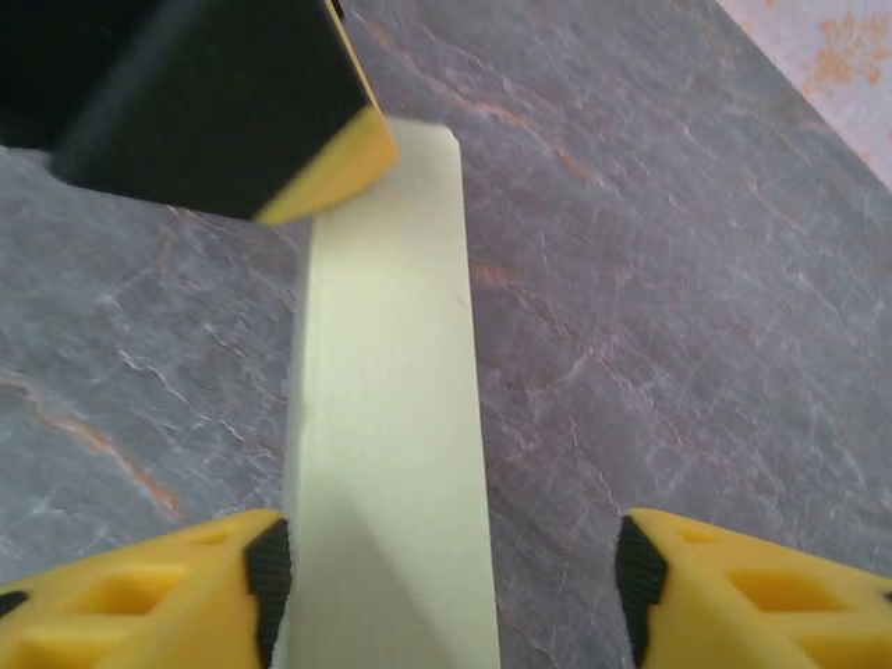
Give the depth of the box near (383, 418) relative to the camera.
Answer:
12.2 cm
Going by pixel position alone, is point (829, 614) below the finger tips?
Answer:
Yes
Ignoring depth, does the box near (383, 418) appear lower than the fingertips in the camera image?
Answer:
No
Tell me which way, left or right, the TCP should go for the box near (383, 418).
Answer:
Left
